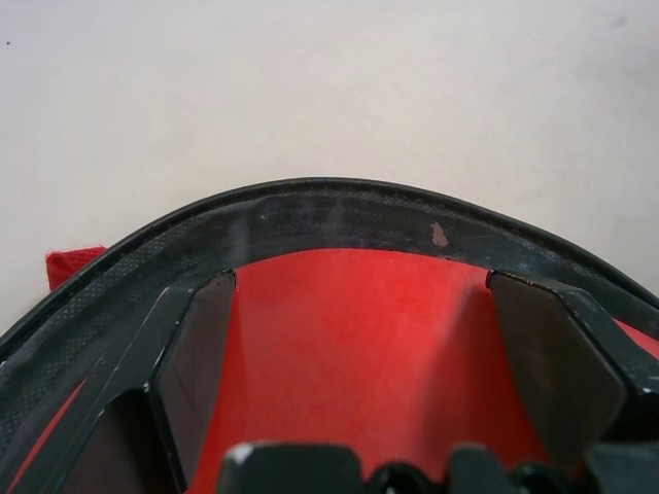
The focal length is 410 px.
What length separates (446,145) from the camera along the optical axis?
157mm

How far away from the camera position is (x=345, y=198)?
130 millimetres

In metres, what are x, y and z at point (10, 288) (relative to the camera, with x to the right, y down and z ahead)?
(-0.103, 0.013, 0.129)

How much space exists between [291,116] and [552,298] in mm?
124

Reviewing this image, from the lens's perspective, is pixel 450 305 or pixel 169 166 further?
pixel 169 166

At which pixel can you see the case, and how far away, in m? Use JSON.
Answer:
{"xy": [350, 351], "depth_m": 0.099}

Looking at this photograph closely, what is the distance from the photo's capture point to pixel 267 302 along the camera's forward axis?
10.7 cm

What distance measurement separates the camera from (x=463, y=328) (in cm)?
10.3

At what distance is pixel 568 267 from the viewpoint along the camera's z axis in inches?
4.64

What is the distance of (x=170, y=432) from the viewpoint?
2.42 inches

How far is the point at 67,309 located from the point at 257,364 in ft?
0.17

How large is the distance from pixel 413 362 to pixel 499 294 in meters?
0.03

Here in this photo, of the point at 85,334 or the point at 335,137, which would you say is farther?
the point at 335,137

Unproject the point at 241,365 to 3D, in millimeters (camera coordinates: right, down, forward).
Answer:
(-21, 28, 96)

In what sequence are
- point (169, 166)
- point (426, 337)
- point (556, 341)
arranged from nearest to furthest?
point (556, 341) → point (426, 337) → point (169, 166)

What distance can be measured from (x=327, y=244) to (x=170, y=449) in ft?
0.24

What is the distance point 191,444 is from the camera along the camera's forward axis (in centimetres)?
6.8

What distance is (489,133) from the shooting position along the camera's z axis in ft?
0.53
